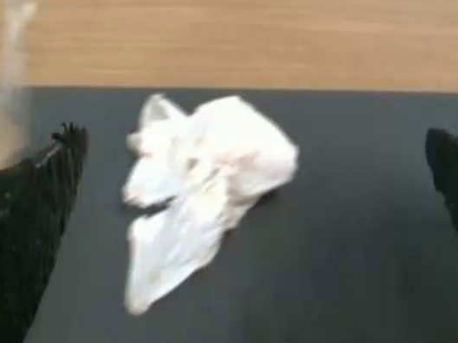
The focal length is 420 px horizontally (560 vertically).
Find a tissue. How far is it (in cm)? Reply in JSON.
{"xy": [203, 175], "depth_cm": 21.7}
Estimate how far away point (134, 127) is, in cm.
26.2
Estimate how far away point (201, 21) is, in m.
0.351
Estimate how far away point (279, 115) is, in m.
0.287
